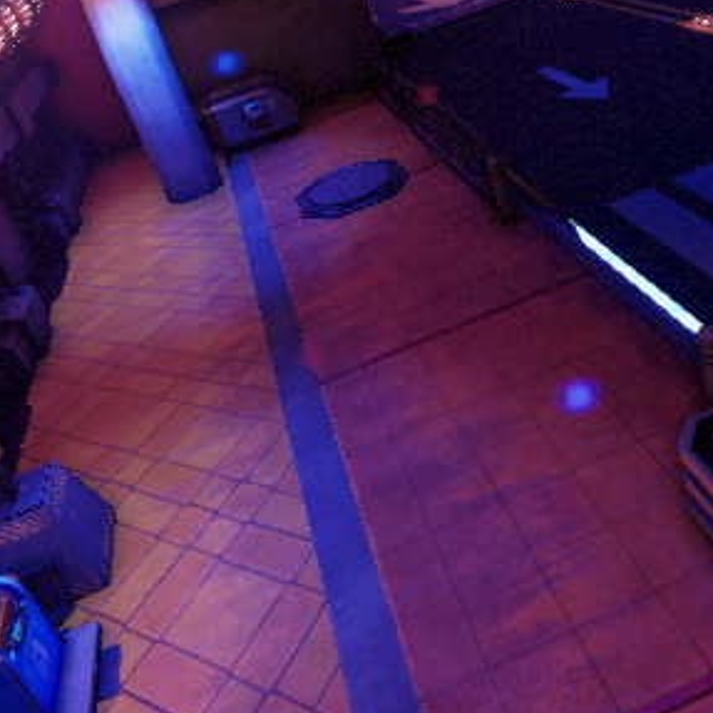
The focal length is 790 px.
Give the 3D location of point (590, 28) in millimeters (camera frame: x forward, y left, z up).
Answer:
(18342, -5797, 8121)

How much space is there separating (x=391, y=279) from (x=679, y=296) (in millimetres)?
3903

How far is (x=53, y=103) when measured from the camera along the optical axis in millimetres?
20335

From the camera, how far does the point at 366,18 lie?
18491 mm

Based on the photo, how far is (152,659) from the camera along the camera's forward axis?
296 inches

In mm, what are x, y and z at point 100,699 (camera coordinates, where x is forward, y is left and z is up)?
(7369, 2118, -2750)

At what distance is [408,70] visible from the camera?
20.0 m

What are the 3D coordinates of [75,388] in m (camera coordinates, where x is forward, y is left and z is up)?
(11.66, 3.96, -0.35)

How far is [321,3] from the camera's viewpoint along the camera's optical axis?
711 inches

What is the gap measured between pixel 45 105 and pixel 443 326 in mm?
14920

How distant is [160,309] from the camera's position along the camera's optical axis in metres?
12.8

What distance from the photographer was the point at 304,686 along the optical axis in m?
6.83

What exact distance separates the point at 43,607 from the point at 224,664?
7.13 ft

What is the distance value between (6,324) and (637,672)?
32.6ft

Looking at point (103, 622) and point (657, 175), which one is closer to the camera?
point (103, 622)

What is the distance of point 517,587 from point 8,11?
1518 cm

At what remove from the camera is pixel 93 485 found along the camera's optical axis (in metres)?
9.74

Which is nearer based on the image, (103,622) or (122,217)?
(103,622)

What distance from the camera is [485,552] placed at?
7.23 meters

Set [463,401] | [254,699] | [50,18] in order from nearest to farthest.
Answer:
1. [254,699]
2. [463,401]
3. [50,18]

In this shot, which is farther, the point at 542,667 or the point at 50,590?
the point at 50,590

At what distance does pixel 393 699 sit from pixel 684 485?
296cm

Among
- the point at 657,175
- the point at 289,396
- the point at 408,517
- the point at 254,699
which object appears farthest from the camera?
the point at 657,175
